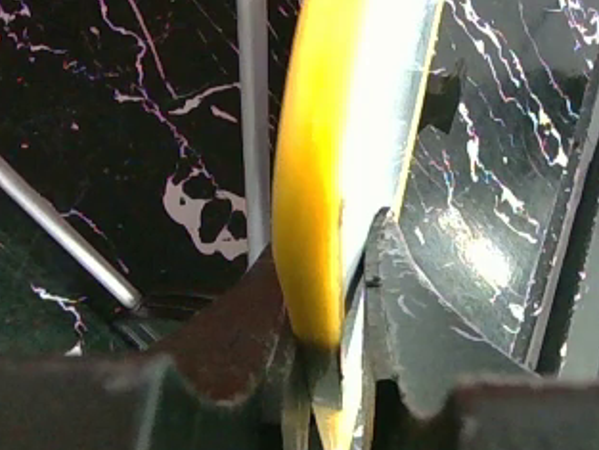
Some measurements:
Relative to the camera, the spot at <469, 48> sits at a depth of 0.36 meters.
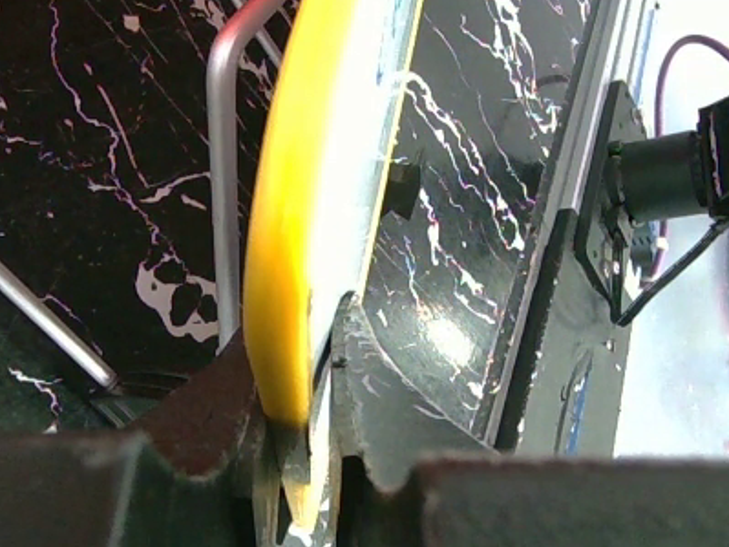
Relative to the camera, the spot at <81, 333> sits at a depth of 0.21 meters.
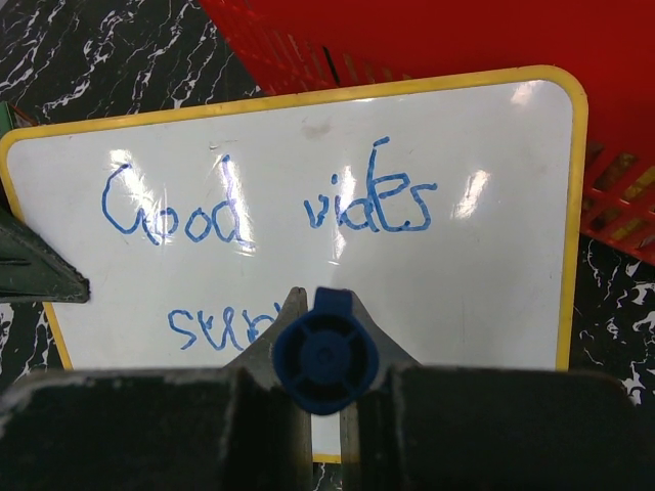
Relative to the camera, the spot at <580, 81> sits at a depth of 0.17 meters.
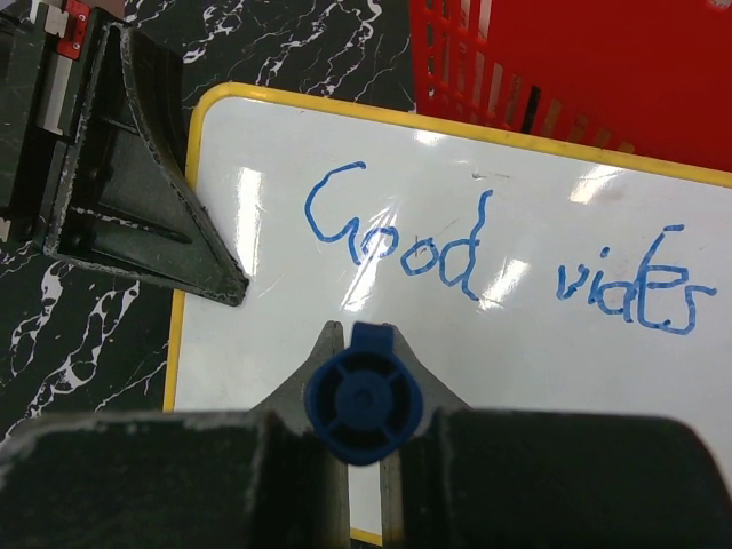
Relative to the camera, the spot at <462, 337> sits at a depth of 0.20 meters.
